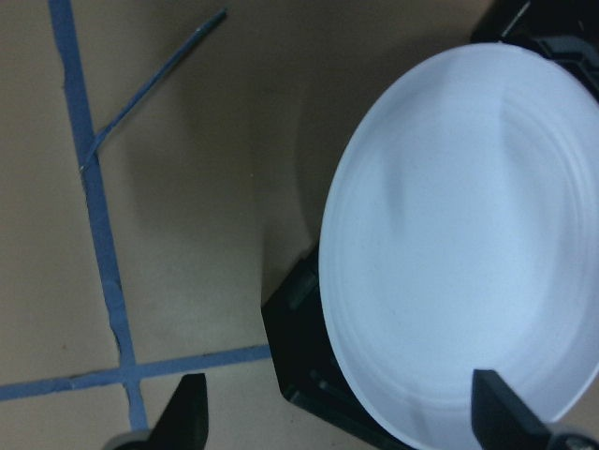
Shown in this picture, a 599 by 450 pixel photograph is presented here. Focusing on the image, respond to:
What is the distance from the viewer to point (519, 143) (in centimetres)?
24.6

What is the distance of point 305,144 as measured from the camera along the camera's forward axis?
0.237m

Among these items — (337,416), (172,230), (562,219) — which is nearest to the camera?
(337,416)

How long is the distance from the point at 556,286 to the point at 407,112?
0.486ft

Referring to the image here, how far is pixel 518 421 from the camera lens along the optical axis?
113 millimetres

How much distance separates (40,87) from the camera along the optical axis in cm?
20.4

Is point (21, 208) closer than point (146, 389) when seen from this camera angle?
Yes

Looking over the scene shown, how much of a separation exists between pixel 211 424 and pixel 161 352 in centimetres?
6.2

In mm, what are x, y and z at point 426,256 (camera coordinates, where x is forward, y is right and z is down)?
(248, 71, 17)

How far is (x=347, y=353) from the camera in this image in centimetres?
20.5

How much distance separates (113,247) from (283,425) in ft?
0.526

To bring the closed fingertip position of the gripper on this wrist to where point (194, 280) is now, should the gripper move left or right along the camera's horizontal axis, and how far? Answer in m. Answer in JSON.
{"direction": "left", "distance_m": 0.074}

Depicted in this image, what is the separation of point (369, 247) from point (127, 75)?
0.483 ft

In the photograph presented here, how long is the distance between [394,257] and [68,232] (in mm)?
173

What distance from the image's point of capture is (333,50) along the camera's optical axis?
0.743 feet

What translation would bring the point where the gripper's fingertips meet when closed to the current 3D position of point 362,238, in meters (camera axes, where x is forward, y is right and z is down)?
(0.063, 0.019, -0.051)

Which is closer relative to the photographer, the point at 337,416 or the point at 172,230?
the point at 337,416

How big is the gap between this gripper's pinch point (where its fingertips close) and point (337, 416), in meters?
0.061

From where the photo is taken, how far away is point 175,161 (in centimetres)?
22.6

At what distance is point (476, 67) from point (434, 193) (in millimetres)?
67

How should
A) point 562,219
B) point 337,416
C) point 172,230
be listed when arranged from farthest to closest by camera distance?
1. point 562,219
2. point 172,230
3. point 337,416

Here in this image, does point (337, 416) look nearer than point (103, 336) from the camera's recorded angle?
Yes

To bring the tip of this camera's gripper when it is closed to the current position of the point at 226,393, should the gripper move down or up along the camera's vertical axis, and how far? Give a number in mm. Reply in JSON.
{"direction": "down", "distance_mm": 47}

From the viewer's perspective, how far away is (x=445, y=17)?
0.235 m

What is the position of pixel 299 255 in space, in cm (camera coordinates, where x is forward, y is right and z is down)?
(25.5, -0.2, 1.7)

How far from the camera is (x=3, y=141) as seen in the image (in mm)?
206

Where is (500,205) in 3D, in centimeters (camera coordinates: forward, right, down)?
(25.3, 11.6, -1.2)
